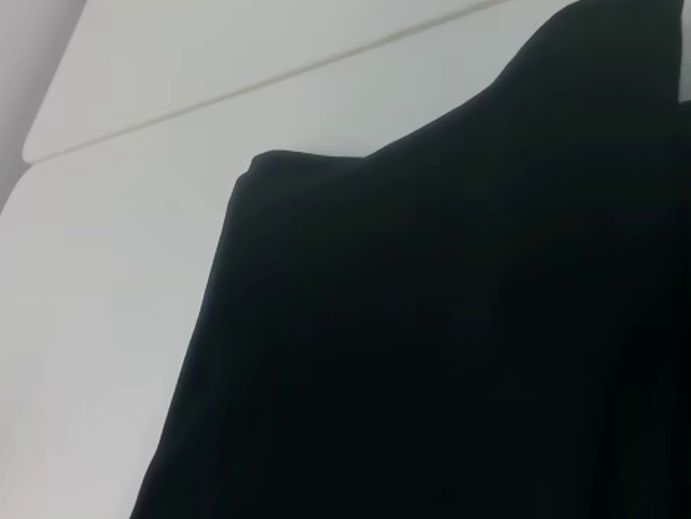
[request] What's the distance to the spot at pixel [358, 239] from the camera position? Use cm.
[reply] 33.6 centimetres
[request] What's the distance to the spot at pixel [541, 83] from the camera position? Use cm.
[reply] 30.7 centimetres
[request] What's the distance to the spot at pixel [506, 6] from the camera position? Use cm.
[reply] 36.6 centimetres
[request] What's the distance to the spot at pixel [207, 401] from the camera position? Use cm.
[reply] 35.5 centimetres
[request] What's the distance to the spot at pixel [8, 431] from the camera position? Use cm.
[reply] 50.5 centimetres
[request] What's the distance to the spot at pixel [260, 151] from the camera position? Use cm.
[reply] 45.3 centimetres
